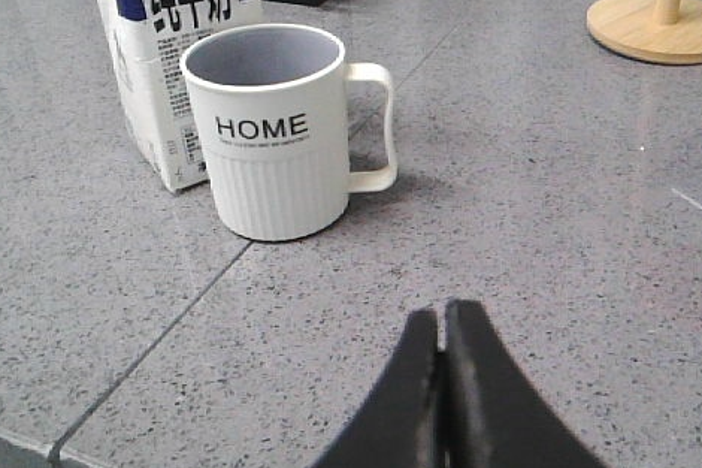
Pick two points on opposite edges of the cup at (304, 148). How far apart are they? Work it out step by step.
Real span ≈ 11.6 cm
Edges: (273, 24), (324, 227)
Span in the image = sqrt((324 - 273)^2 + (227 - 24)^2) = 209 px
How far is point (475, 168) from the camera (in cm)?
46.2
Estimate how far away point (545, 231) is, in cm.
40.8
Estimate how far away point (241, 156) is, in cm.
36.9
